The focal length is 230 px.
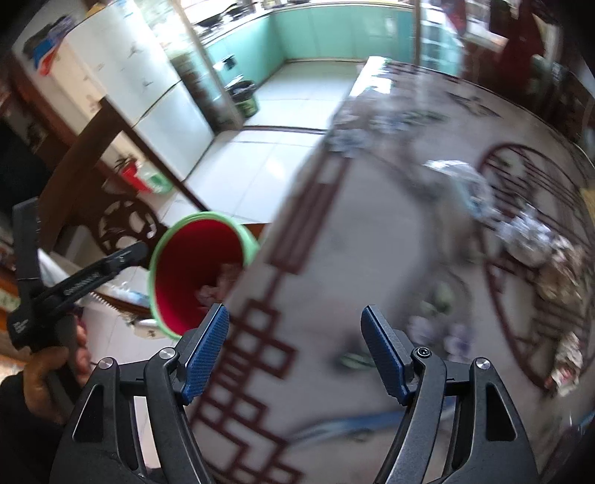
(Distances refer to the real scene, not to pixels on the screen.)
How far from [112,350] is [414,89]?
1.988 meters

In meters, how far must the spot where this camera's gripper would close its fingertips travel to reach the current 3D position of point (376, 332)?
0.052

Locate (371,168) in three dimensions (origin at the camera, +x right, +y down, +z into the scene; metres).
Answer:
(0.104, -0.101, 0.280)

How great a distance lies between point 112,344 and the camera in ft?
3.623

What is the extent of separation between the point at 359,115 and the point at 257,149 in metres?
1.274

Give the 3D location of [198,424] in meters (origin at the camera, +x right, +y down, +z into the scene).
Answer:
(-0.113, 0.214, 0.190)

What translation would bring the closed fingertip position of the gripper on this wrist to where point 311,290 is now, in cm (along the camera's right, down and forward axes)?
(1.8, 1.1, 10.5)

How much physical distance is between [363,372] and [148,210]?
556 mm

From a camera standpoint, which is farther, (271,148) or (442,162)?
(271,148)

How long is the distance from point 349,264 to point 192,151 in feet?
5.474

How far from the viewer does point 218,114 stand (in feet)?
5.102

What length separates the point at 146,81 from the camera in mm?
902

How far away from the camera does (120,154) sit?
4.417 feet

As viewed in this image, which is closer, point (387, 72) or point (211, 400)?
point (211, 400)

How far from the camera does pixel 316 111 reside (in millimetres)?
1522

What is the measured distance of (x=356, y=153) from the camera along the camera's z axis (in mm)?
297

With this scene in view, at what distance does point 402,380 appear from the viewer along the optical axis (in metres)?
0.063

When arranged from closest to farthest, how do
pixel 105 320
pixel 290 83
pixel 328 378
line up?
pixel 328 378
pixel 105 320
pixel 290 83

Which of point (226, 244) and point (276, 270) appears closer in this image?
point (276, 270)

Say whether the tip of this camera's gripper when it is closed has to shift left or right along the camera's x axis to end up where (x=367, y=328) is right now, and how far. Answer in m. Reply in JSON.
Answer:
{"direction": "right", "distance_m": 0.035}

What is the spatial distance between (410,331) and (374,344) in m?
0.133

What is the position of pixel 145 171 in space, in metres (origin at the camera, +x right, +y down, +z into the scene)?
(-1.079, -0.535, 1.355)

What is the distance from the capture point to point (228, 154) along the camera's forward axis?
1523 mm

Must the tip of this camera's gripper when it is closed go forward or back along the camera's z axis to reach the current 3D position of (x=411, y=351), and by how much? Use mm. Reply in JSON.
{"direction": "back", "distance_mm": 56}

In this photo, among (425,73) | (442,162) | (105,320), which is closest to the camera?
(442,162)

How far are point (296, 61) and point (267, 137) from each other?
60.18 inches

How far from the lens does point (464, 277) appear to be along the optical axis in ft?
0.647
